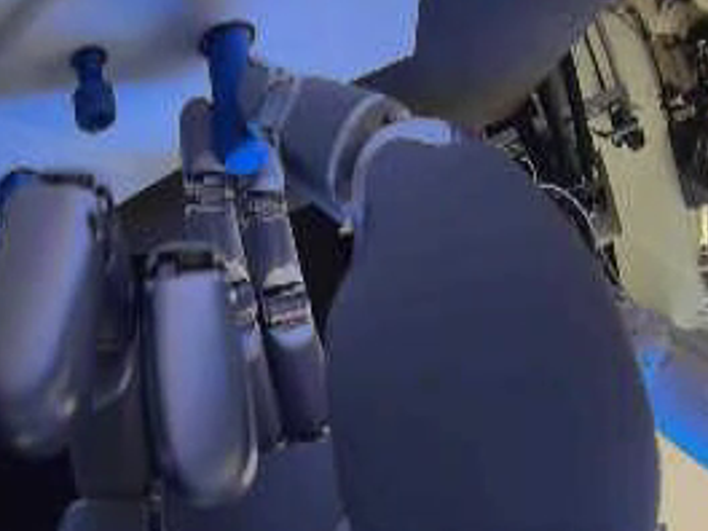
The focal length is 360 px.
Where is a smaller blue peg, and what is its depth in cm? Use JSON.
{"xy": [95, 84], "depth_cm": 9.3}
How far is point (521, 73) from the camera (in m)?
0.36
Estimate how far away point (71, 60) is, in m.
0.09
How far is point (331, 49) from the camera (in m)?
0.18
